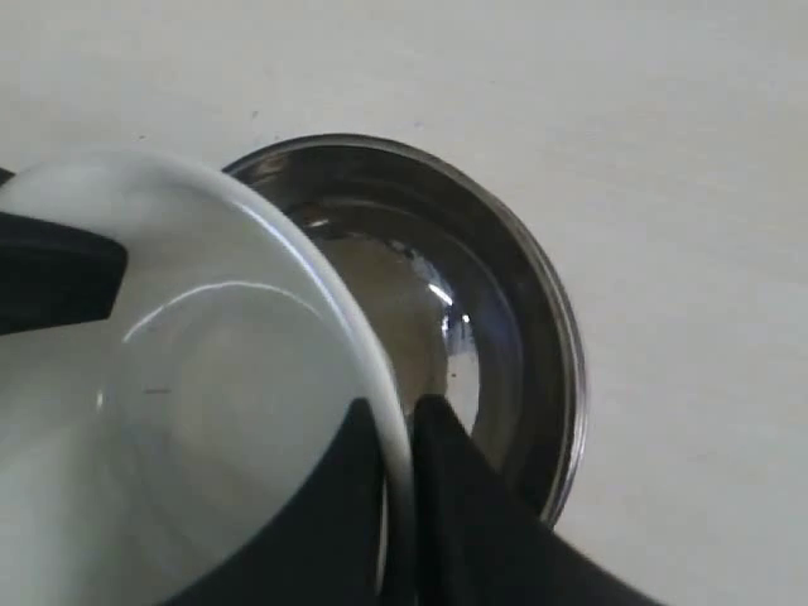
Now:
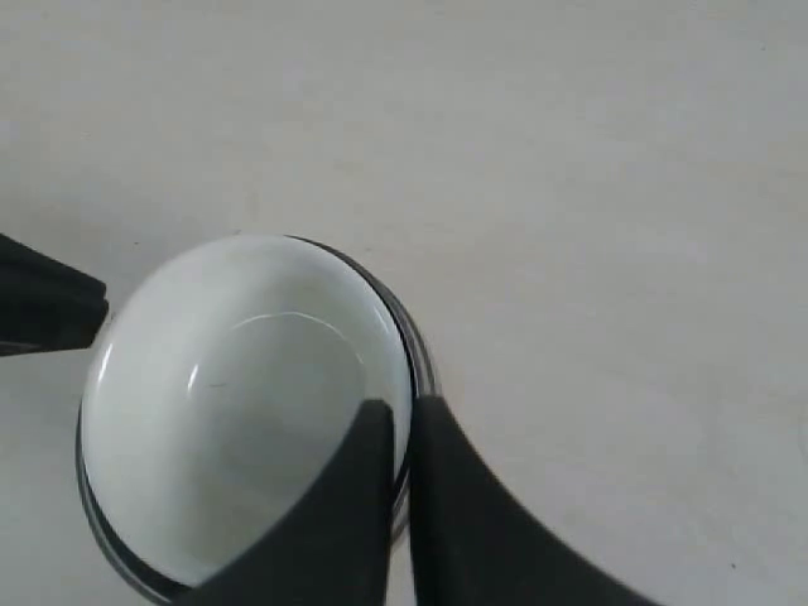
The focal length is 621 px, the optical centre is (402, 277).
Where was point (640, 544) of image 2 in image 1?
[791, 490]
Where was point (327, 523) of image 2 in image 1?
on the gripper
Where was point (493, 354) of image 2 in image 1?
[583, 253]
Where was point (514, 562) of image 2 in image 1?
on the gripper
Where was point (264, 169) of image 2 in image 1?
[273, 31]
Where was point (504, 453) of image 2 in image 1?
[603, 379]
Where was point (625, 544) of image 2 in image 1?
[770, 490]
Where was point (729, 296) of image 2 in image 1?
out of view
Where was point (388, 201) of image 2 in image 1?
[433, 58]
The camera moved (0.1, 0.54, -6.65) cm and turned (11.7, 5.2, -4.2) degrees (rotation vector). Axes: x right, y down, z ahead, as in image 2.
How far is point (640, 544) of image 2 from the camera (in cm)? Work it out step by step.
Match in image 1: (791, 490)
Lens distortion: small
With the camera's turn undone = (791, 490) rotated by (-11.7, -5.2, 4.2) degrees = (729, 657)
Parallax in y = 657 - 544 = 113 px
Pixels from centre = 657 - 277 = 380 px
Depth = (focal length · move down - pixels from centre · move ahead) / parallax = (621 · 0.54 - 380 · (-6.65)) / 113 = (335.34 - (-2527)) / 113 = 2862.34 / 113 = 25.3 cm
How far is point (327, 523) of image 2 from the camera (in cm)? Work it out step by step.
Match in image 1: it moves with the camera, so can't triangulate
Depth by eye ≈ 7.5 cm
